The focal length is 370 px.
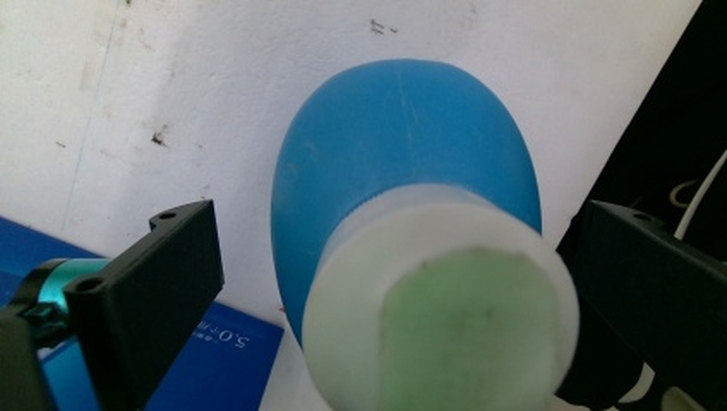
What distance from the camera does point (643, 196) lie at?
0.344 metres

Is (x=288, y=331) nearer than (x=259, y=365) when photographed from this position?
No

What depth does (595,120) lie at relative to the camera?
0.739 feet

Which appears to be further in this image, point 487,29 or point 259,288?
point 259,288

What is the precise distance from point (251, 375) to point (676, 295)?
0.196 metres

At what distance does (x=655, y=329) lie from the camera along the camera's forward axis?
0.244 ft

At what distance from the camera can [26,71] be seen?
0.213m

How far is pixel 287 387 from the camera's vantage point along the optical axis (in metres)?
0.265

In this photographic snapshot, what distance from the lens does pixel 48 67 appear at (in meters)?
0.212

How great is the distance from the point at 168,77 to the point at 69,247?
0.411 ft

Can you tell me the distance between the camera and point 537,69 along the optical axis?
0.218 metres

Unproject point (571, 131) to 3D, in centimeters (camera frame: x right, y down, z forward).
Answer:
(12.7, -4.6, 22.7)

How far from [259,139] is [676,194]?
36.8 centimetres

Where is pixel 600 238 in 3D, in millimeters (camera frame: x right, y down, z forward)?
(57, 8, 89)

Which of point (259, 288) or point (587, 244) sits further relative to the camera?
point (259, 288)

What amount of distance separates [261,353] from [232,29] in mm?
190

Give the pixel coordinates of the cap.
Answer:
(438,300)

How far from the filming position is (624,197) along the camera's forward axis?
0.344 m
